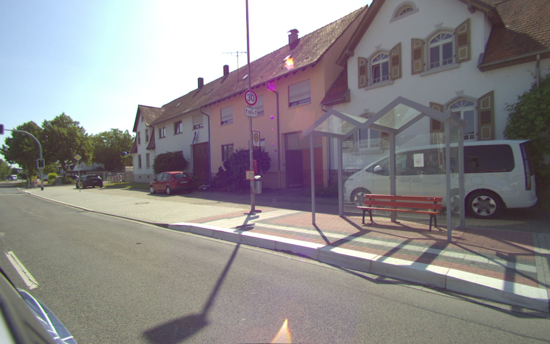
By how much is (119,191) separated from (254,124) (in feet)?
50.3

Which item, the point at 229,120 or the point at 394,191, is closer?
the point at 394,191

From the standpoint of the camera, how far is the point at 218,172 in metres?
19.4

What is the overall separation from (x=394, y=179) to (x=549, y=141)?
4714 millimetres

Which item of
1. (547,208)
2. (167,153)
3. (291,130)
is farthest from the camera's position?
(167,153)

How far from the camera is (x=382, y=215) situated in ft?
26.9

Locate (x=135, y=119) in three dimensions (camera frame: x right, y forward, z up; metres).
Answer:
(-17.81, 37.71, 6.62)

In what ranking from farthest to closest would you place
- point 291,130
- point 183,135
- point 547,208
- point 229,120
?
point 183,135 > point 229,120 > point 291,130 > point 547,208

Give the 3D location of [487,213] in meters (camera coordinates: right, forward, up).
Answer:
(5.50, 7.25, -1.04)

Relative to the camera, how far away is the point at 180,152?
1135 inches

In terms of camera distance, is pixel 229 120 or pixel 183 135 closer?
pixel 229 120

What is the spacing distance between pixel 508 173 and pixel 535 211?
1.90 meters

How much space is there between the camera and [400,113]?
12.2 meters

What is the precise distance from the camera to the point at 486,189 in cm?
748

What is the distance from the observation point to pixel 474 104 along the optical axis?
10301 mm

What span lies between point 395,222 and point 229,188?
1288 cm

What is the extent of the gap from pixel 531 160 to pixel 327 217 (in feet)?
16.6

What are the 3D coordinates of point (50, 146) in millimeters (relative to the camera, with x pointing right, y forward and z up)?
(-37613, 48730, 4047)

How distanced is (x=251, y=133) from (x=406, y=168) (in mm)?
13768

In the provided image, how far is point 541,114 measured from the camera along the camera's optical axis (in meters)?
8.15

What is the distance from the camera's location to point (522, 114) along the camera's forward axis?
28.3 feet

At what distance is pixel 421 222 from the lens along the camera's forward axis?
723 centimetres

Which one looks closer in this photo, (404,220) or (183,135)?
(404,220)
